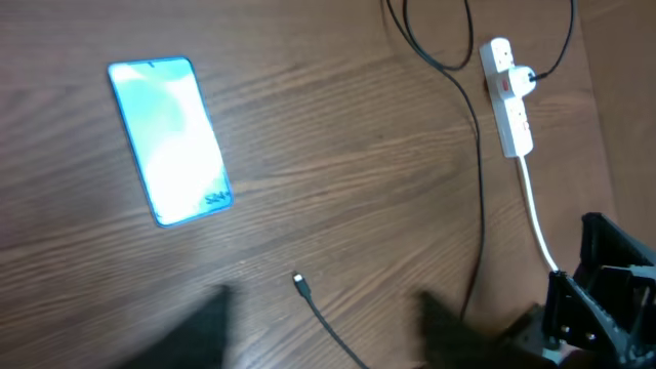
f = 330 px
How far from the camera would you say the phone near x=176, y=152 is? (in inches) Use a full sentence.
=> From where the picture was taken, the phone near x=176, y=152 is about 12.6 in away.
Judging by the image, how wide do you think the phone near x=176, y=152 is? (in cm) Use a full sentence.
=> Width-wise, the phone near x=176, y=152 comes in at 7.5 cm.
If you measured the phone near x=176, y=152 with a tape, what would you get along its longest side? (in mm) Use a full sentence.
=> A ruler laid along the phone near x=176, y=152 would read about 155 mm.
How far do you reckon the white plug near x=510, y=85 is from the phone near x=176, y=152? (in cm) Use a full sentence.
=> Between the white plug near x=510, y=85 and the phone near x=176, y=152, the distance is 50.7 cm.
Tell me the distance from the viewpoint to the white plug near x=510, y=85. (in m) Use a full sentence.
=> The white plug near x=510, y=85 appears at a camera distance of 0.535 m.
